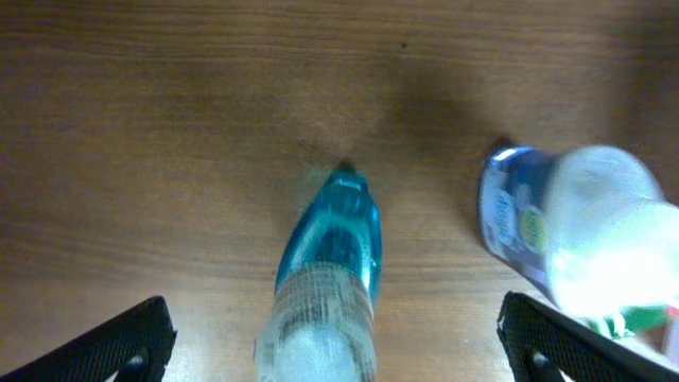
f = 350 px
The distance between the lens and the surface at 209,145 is 26cm.
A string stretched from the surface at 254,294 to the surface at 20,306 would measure 20cm.
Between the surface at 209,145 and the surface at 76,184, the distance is 11cm.
